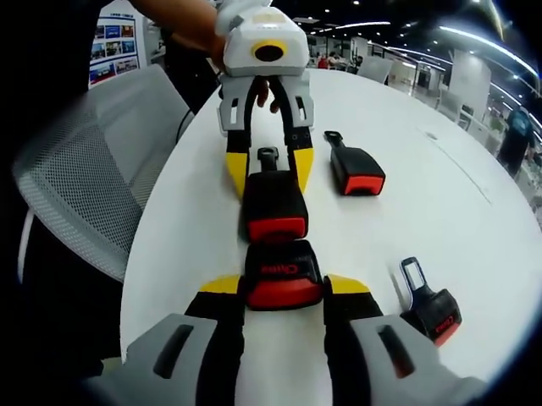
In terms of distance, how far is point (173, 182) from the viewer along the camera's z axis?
21.5cm

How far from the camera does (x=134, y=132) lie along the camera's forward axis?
26.3cm

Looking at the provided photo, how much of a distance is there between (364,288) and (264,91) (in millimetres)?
223

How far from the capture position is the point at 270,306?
97 mm

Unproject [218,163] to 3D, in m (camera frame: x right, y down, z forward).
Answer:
(-0.083, -0.050, 0.239)

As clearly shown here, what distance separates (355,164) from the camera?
0.181m

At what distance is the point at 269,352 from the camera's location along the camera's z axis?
8.6 cm

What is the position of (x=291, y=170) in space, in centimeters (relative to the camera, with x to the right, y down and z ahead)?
(1.6, -3.1, 18.7)

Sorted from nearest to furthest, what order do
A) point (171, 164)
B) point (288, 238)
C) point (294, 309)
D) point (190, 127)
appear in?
point (294, 309)
point (288, 238)
point (171, 164)
point (190, 127)

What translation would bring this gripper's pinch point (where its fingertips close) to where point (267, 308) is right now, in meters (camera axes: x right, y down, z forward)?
(-0.010, 0.007, -0.027)

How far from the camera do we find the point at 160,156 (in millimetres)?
326

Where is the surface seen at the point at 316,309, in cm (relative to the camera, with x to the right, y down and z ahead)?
(2.8, 7.9, 10.8)

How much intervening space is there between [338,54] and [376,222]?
6.117 m

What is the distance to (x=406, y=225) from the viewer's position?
15.3 centimetres

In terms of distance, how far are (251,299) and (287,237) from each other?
0.179 feet

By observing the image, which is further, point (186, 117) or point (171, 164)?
point (186, 117)

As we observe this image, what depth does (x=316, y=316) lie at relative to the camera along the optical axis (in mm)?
104

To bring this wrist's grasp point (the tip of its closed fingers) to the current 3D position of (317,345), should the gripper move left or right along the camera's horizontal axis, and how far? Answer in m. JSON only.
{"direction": "right", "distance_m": 0.023}

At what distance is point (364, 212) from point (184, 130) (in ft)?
1.358

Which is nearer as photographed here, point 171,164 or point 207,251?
point 207,251

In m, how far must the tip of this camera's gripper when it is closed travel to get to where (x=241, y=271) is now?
0.033

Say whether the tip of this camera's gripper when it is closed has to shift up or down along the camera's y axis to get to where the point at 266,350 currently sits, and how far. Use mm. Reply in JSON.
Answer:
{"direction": "down", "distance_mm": 39}

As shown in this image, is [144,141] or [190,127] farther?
[190,127]

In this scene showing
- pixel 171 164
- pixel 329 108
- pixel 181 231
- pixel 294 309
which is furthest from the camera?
pixel 329 108

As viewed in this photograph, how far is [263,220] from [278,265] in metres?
0.035

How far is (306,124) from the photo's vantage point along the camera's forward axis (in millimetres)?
171

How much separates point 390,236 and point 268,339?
0.460 ft
